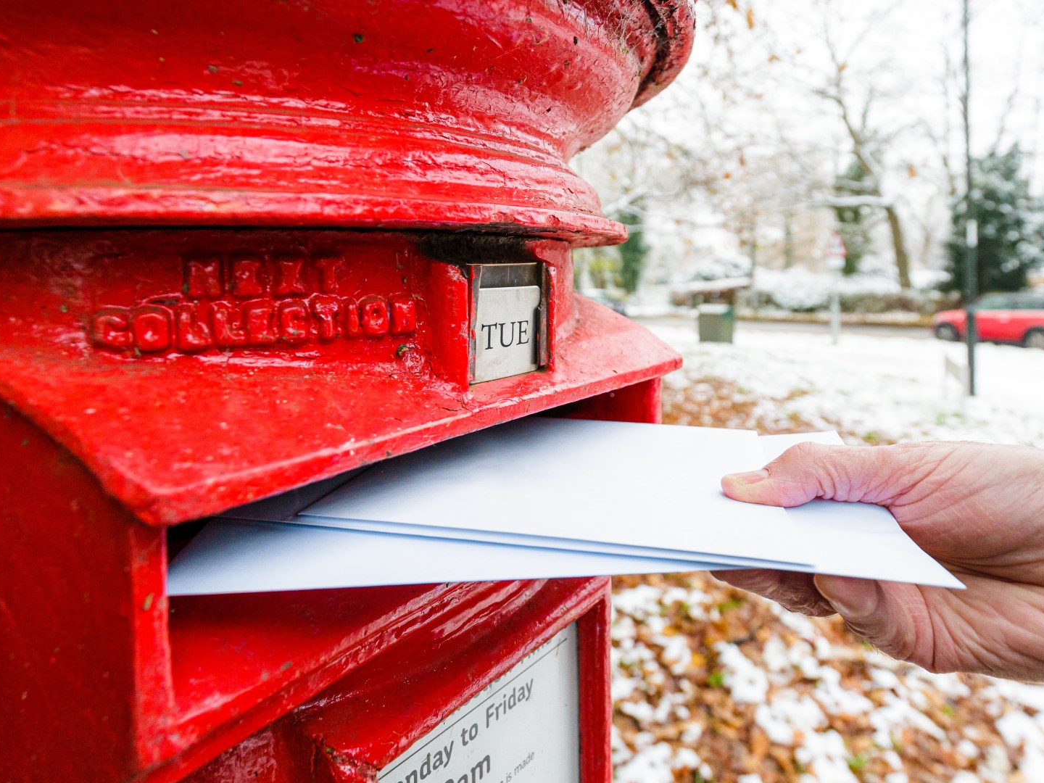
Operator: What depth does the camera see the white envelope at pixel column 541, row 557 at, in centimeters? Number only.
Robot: 23.0
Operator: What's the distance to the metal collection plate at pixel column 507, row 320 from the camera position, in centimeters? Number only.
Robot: 27.2
